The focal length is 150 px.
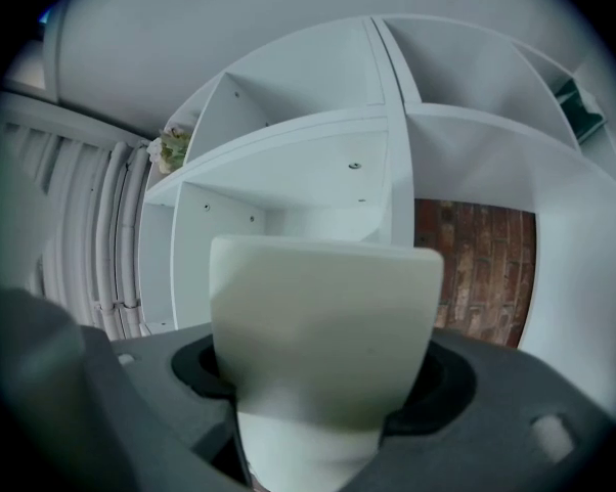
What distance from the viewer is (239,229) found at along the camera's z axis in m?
0.362

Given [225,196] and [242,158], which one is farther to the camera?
[225,196]

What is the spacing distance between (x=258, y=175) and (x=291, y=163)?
6.4 centimetres

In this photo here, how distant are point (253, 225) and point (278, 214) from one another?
75mm

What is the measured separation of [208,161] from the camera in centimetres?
19.1

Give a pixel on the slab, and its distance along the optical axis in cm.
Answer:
(325, 317), 5.9 cm

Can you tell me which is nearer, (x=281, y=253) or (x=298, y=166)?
(x=281, y=253)

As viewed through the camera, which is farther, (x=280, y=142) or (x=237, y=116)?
(x=237, y=116)

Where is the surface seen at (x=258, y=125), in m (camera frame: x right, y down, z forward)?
(-0.144, -0.339, 0.359)

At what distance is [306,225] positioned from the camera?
383 millimetres

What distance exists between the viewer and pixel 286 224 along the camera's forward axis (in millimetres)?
408

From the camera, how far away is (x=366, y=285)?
0.056 m

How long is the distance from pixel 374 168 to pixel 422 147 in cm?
6.1

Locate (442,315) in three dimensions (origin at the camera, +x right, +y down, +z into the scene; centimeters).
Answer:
(36.6, 19.6, 32.0)

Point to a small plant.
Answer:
(171, 148)

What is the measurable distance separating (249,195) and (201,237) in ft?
0.422

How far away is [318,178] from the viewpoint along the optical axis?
0.695 ft

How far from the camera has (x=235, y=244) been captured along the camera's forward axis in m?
0.064

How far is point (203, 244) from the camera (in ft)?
0.904
